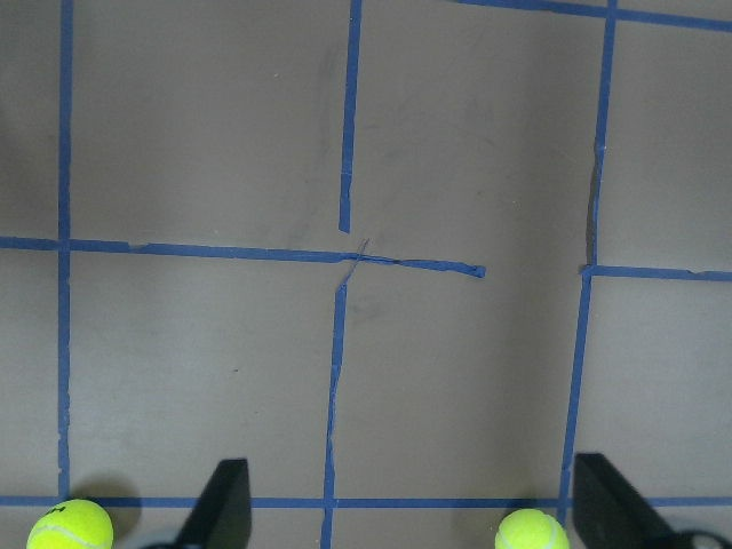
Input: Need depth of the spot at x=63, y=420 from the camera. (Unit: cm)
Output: 47.6
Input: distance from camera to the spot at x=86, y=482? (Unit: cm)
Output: 48.4
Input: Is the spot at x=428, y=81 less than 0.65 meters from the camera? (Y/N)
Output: Y.
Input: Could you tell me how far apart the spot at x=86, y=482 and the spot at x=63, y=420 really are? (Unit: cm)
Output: 6.1
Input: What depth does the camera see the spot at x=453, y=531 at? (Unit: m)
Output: 0.526
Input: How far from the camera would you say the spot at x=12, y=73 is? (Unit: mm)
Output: 441
